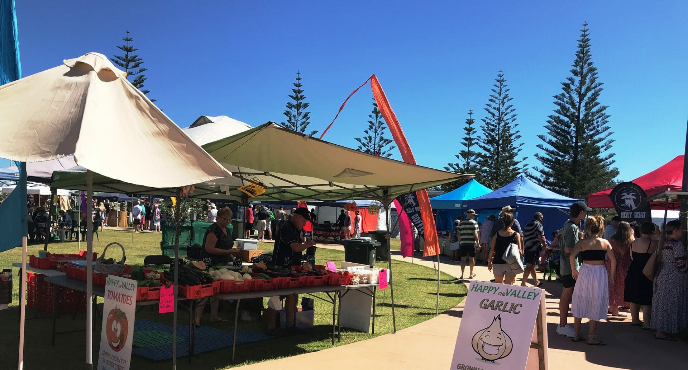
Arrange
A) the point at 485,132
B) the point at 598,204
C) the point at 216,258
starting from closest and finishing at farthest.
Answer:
the point at 216,258 < the point at 598,204 < the point at 485,132

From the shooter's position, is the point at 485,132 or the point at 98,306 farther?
the point at 485,132

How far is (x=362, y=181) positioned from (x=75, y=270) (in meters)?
3.34

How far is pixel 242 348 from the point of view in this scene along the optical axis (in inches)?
209

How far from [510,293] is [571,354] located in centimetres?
238

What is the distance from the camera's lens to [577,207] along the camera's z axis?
6613 mm

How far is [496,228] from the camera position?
7883 millimetres

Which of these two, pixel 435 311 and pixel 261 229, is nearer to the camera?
pixel 435 311

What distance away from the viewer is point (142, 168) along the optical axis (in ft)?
9.69

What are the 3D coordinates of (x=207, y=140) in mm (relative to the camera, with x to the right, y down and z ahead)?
(-2000, -647, 7230)

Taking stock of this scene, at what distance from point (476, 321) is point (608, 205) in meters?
10.5

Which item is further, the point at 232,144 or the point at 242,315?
the point at 242,315

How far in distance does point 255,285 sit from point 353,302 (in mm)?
1879

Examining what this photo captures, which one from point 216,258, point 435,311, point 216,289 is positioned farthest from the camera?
point 435,311

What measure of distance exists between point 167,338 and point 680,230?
6237 mm

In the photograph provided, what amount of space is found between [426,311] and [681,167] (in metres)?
7.17

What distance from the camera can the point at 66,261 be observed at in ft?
18.8

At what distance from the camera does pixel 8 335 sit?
5496 millimetres

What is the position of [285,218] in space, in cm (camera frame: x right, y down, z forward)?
(-307, 172, 2569)

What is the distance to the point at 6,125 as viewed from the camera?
9.75ft

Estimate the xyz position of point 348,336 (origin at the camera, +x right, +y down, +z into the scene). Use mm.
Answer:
(59, 1852, 6023)

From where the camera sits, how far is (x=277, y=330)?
5.96 metres

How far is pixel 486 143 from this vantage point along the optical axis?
37.3 m
